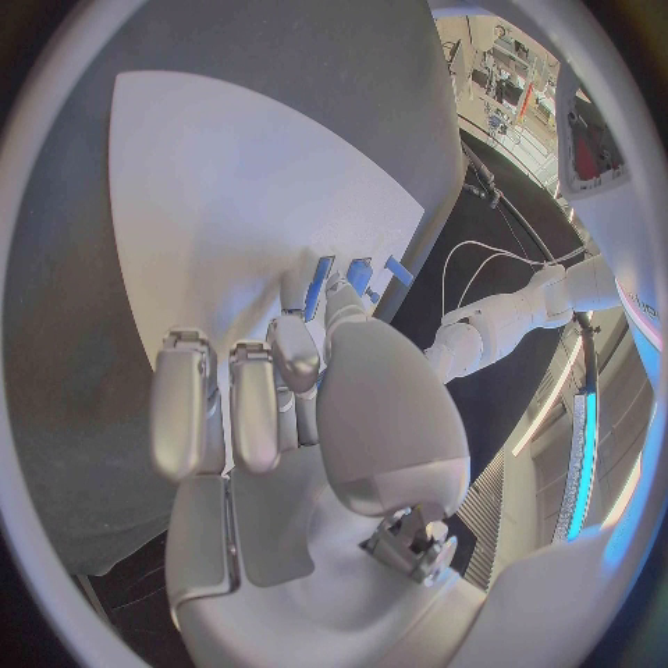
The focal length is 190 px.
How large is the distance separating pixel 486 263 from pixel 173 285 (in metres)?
0.831

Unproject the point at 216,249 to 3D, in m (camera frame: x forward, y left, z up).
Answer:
(0.080, 0.055, 0.033)

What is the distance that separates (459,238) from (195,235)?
0.784 metres

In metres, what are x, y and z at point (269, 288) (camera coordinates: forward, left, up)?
(0.125, 0.040, 0.025)

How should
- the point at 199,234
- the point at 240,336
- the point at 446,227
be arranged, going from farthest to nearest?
the point at 446,227, the point at 240,336, the point at 199,234

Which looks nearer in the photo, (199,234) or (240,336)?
(199,234)

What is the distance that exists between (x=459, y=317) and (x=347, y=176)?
0.367m

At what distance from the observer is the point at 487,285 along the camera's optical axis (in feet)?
1.814

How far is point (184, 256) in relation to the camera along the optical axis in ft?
0.226

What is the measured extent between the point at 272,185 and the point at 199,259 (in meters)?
0.047

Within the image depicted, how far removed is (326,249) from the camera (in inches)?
5.83

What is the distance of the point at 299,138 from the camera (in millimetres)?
77

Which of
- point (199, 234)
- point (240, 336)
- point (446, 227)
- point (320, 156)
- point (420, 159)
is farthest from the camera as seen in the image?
point (446, 227)

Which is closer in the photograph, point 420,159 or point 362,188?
point 362,188

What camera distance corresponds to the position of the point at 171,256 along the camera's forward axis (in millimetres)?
64

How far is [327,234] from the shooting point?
0.139m

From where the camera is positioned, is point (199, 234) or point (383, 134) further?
point (383, 134)

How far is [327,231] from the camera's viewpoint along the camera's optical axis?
13.7 cm

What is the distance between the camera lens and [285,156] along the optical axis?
78 millimetres

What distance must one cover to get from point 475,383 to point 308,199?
111.8cm

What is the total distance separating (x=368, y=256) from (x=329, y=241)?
0.085 m

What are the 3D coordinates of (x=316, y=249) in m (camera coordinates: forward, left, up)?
(0.139, 0.008, 0.051)

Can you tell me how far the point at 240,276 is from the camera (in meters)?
0.101
